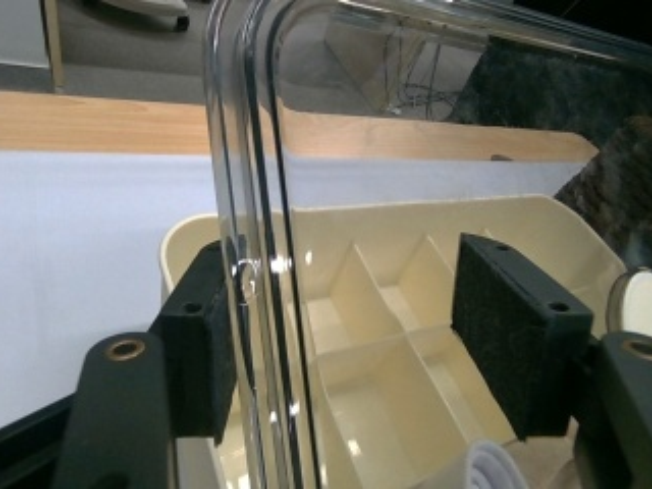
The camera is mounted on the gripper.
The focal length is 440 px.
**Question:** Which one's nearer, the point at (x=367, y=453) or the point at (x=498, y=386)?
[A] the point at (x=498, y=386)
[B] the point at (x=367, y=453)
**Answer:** A

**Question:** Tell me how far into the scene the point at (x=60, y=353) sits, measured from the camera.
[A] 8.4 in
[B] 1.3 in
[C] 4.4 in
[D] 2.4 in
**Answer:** A

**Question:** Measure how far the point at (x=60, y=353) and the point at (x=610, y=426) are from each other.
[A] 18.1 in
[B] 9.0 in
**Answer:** B

